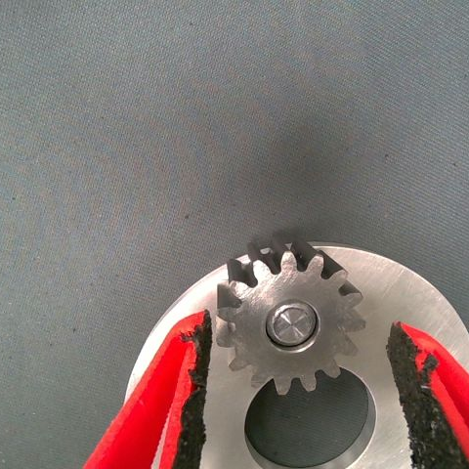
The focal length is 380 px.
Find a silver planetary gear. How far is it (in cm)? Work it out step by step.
Pixel: (288, 302)
Opposite edges: (219, 318), (361, 318)
Apparent span = 361 - 219 = 142 px
Physical span ≈ 3.6 cm
Distance from the camera = focal length × physical span / apparent span = 380 × 3.6 / 142 = 9.6 cm
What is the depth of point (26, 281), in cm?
12.5
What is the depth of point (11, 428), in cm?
13.2
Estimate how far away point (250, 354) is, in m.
0.097
